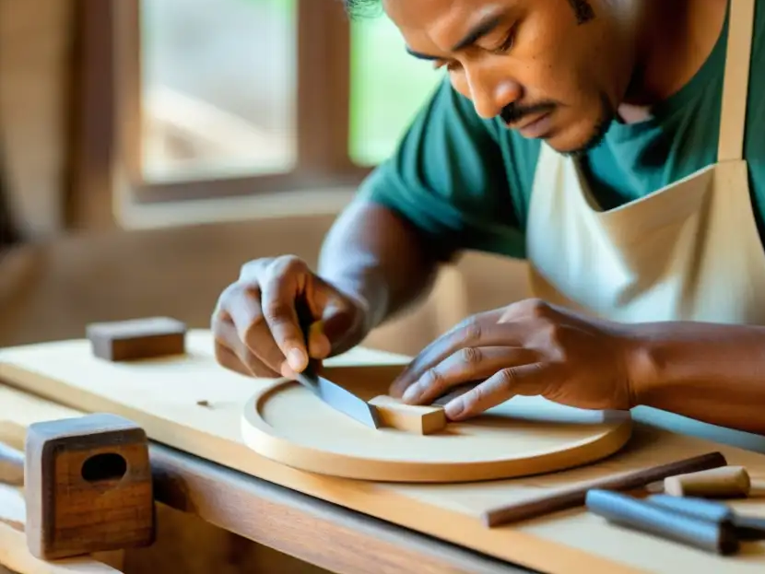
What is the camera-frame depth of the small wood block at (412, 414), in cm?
137.5
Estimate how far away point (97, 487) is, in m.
1.350
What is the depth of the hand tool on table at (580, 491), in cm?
119.5
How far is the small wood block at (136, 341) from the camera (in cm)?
185.1
